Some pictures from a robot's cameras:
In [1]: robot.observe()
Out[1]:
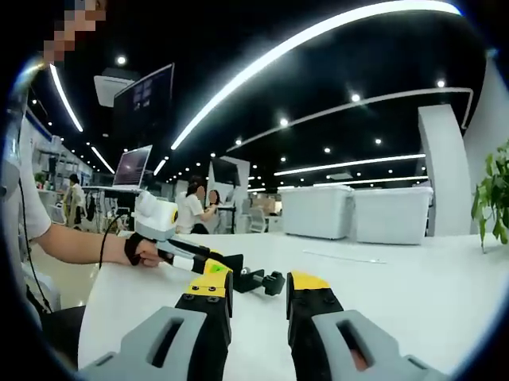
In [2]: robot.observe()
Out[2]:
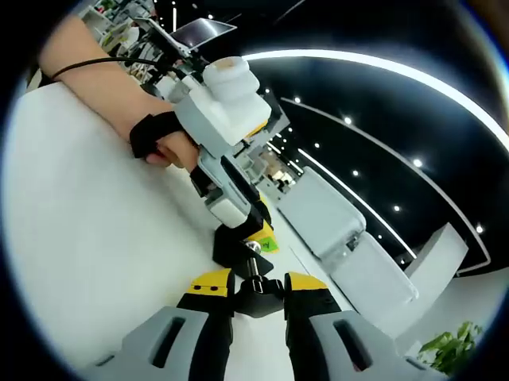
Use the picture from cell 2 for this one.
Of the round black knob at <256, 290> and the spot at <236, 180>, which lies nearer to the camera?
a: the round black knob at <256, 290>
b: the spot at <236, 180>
a
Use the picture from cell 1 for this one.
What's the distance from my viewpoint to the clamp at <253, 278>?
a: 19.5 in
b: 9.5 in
b
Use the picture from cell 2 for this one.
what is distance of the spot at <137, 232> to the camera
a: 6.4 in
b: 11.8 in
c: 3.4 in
c
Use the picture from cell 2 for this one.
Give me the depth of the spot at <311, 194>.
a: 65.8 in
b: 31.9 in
b
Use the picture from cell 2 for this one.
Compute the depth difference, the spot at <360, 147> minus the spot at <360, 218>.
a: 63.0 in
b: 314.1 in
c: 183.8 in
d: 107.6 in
d
